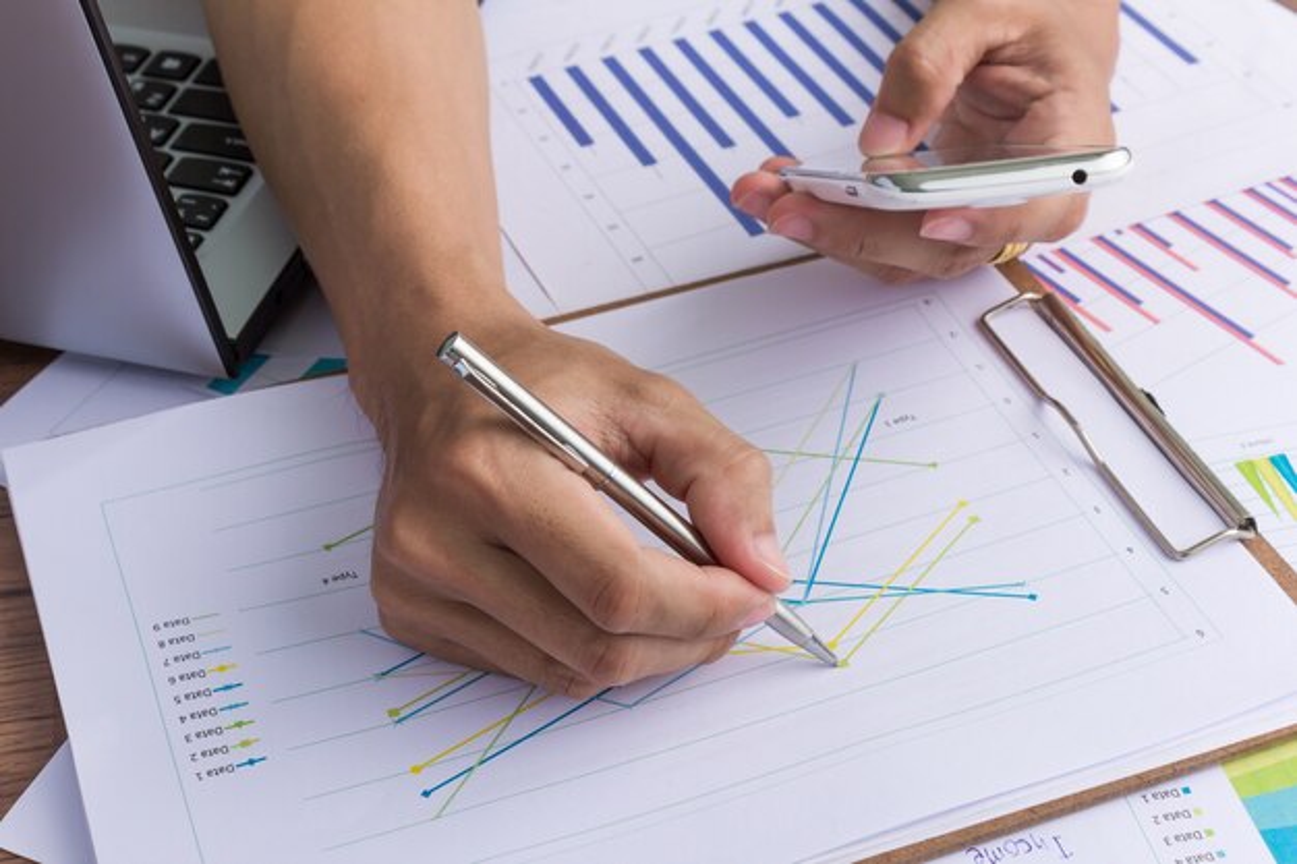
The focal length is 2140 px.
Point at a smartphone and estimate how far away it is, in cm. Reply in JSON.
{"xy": [962, 175], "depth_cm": 65.9}
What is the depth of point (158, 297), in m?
0.73
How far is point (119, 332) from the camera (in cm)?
75.0
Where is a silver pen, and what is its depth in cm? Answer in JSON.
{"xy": [603, 471], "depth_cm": 61.8}
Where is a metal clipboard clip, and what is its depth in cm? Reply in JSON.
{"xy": [1136, 413], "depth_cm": 72.7}
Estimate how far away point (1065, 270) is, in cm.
80.2
